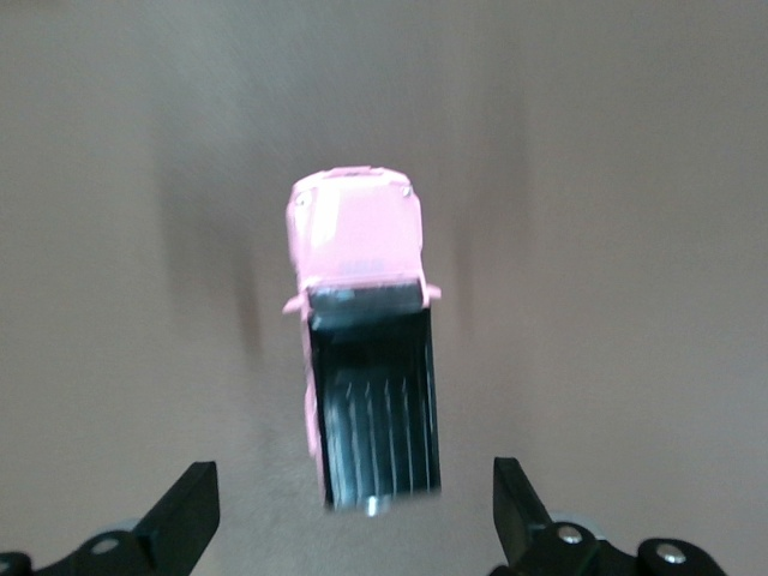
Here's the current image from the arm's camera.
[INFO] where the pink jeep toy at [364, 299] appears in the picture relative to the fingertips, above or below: Above.
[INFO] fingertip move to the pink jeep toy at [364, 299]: Right by 0.003 meters, up by 0.062 meters and back by 0.015 meters.
